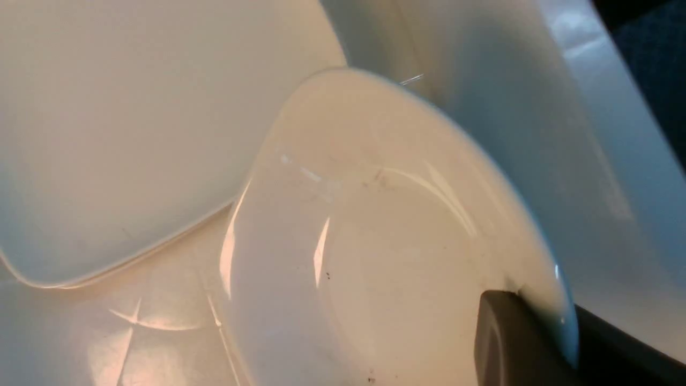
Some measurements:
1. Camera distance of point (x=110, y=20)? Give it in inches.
12 in
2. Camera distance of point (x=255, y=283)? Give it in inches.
7 in
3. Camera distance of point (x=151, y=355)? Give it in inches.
12 in
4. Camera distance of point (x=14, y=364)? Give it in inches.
12 in
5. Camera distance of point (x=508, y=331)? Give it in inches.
4 in
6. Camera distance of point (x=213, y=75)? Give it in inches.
12 in
